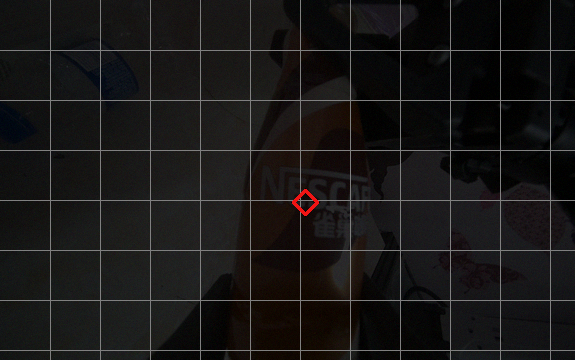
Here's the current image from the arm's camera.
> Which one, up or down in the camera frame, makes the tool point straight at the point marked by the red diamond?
Go up.
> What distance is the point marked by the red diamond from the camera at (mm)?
69 mm.
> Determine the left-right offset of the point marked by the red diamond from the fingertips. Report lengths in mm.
It's 6 mm to the right.
